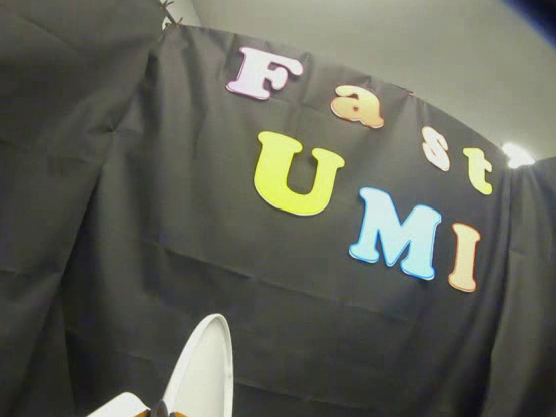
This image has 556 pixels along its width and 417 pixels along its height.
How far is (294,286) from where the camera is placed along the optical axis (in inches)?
41.42

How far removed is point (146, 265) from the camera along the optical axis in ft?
3.125

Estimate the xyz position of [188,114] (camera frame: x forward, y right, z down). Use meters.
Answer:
(1.163, -0.301, -0.412)

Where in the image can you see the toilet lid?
(207, 376)

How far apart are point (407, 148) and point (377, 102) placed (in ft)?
0.953

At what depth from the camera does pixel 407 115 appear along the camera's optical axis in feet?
4.867

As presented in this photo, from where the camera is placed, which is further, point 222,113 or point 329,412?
point 222,113

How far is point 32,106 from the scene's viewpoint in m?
0.661

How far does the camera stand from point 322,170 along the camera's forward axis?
123.9 cm

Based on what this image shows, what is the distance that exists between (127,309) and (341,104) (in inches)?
50.55

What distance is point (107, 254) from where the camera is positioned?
89.1 centimetres

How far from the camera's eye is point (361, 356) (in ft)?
3.348

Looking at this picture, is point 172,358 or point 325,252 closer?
point 172,358

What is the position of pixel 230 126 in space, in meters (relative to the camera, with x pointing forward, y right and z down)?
(1.213, -0.156, -0.357)

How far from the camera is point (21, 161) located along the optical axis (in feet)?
2.110

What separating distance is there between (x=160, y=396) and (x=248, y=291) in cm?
49.3

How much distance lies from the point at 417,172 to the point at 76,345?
1513 millimetres

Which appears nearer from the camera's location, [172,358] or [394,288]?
[172,358]
